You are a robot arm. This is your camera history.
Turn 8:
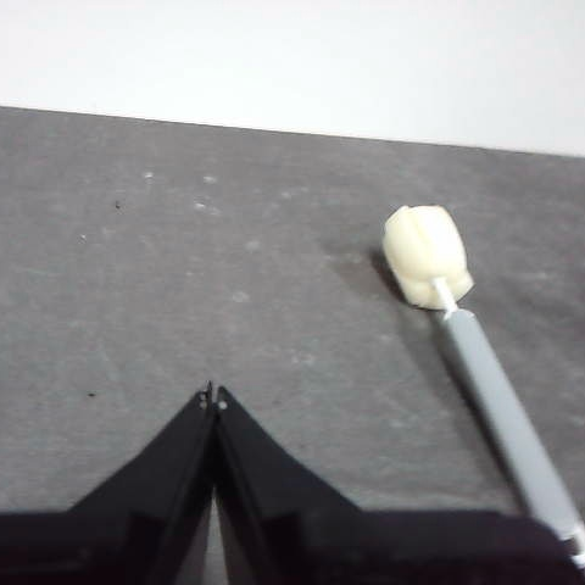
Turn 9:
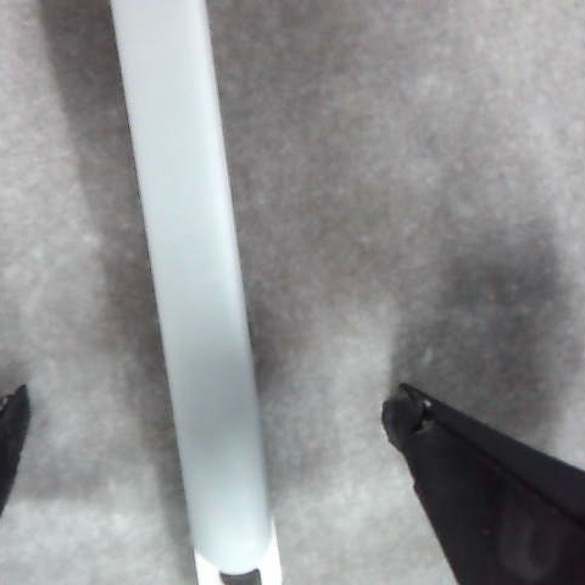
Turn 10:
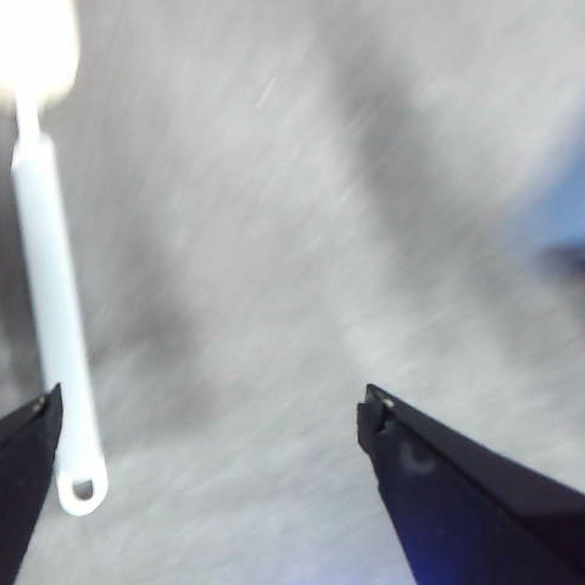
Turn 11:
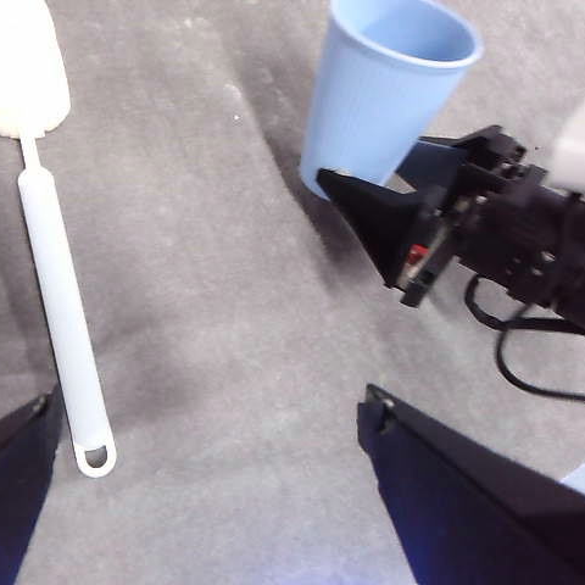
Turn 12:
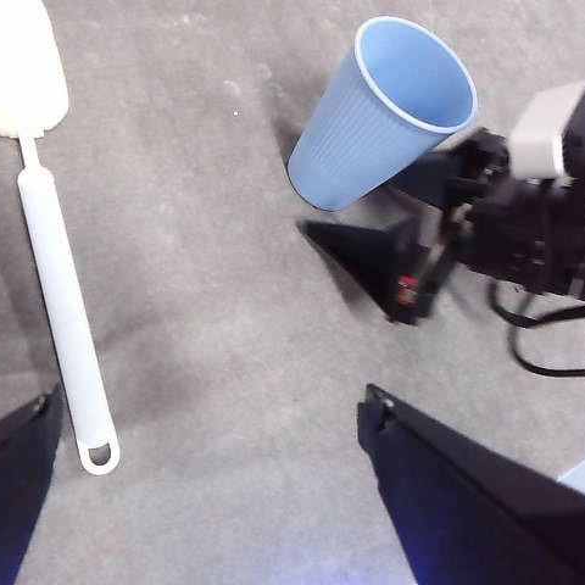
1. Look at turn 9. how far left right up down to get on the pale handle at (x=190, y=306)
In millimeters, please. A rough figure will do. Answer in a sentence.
Slide 5 mm to the left and 27 mm up.
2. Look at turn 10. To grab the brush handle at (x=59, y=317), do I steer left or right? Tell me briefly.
Left, that's it.
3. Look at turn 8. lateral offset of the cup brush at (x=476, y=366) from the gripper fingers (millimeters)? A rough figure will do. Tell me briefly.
Around 154 mm to the right.
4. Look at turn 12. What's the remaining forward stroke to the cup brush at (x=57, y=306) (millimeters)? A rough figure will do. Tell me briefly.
About 152 mm, forward only.
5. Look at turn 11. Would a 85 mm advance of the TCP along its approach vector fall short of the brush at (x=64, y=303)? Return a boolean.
True
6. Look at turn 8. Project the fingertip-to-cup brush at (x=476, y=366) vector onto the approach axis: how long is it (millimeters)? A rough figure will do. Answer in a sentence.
It's 174 mm.
